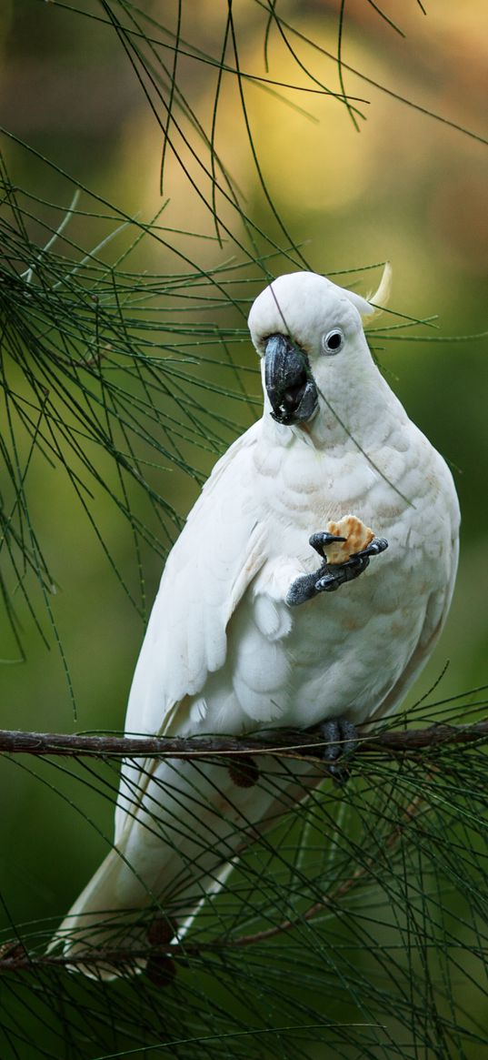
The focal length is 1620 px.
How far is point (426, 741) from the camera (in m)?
0.85
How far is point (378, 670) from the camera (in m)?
0.98
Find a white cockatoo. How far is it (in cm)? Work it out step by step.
Pixel: (277, 606)
Opposite edges: (140, 945), (373, 309)
Size in pixels = sqrt((373 - 140)^2 + (945 - 309)^2) = 677 px
Physical size: about 40.0 cm
Distance from the camera = focal length * physical size / size in pixels = 1620 * 40.0 / 677 = 95.7 cm
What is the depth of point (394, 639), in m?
0.97
